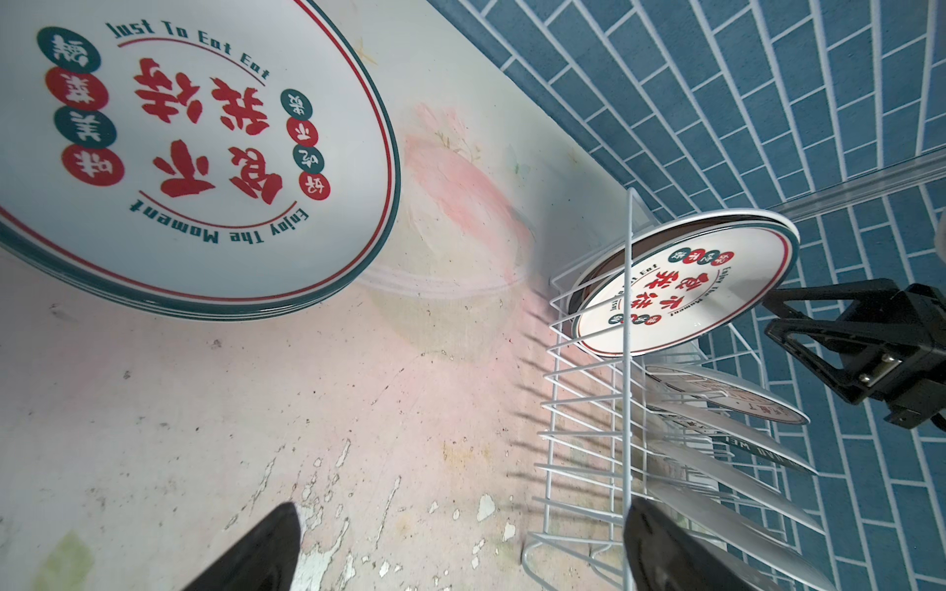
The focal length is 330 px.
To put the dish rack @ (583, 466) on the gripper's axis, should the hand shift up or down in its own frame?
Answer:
down
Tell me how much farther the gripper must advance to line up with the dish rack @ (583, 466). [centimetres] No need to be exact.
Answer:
approx. 21cm
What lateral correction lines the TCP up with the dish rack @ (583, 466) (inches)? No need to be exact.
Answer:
right 6in
